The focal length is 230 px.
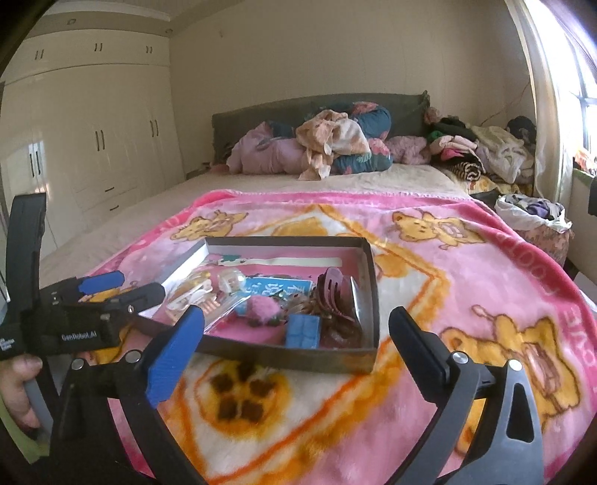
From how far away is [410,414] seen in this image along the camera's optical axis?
132 millimetres

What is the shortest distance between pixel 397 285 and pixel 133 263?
1.745 feet

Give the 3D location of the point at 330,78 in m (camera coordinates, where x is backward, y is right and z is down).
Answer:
(-1.793, 0.326, -1.617)

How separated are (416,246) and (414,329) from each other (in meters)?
0.354

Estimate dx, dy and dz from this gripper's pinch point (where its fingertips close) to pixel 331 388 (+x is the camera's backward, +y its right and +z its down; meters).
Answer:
(-0.046, 0.030, 0.093)

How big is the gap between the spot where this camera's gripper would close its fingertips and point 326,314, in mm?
108

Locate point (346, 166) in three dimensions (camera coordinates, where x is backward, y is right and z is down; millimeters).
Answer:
(-1141, 263, -411)

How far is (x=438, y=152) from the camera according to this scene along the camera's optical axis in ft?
4.241

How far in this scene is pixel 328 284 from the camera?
0.265 m

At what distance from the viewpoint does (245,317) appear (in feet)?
0.880

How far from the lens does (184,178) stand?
110.04 inches

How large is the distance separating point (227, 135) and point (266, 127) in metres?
0.540

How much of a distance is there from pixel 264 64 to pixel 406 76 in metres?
1.460

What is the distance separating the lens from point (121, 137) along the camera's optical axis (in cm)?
173.9

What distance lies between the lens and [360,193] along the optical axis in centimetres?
71.3

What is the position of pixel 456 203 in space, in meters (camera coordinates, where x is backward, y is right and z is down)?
(-0.542, 0.465, -0.119)

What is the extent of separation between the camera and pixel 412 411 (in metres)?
0.134

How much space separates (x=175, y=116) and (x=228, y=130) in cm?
107.7

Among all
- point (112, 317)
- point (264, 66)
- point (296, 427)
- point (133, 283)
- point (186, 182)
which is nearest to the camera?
point (112, 317)

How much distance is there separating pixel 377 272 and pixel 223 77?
277.3cm

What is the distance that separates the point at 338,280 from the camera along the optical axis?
27.6 centimetres

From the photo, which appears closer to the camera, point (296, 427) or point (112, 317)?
point (112, 317)

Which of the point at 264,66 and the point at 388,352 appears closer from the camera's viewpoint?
the point at 388,352

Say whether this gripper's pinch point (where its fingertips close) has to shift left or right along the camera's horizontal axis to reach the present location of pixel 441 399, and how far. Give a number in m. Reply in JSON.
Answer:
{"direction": "right", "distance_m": 0.048}

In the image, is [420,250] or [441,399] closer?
[441,399]

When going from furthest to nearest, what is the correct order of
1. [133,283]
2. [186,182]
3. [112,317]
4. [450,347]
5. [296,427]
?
[186,182]
[133,283]
[450,347]
[296,427]
[112,317]

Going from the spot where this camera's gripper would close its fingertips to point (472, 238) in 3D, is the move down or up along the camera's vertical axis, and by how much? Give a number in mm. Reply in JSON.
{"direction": "up", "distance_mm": 50}
